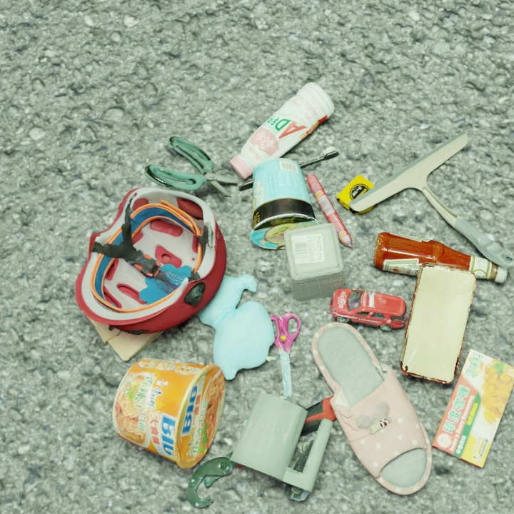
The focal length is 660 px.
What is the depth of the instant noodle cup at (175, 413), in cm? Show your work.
Opposite edges: (111, 412), (222, 412)
Physical size ≈ 16.0 cm
Size in the image = 222 - 111 = 111 px
Depth = focal length × physical size / size in the image = 660 × 16.0 / 111 = 95.1 cm
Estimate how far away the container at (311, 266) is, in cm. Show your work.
Opposite edges: (309, 226), (321, 298)
Physical size ≈ 11.2 cm
Size in the image = √((321 - 309)² + (298 - 226)²) = 73 px
Depth = focal length × physical size / size in the image = 660 × 11.2 / 73 = 101.3 cm
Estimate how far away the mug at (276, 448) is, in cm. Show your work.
Opposite edges: (328, 397), (295, 487)
Physical size ≈ 13.6 cm
Size in the image = √((328 - 295)² + (487 - 397)²) = 96 px
Depth = focal length × physical size / size in the image = 660 × 13.6 / 96 = 93.5 cm
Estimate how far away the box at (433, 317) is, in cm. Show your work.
Opposite edges: (449, 267), (424, 379)
Physical size ≈ 16.7 cm
Size in the image = √((449 - 424)² + (379 - 267)²) = 115 px
Depth = focal length × physical size / size in the image = 660 × 16.7 / 115 = 95.8 cm
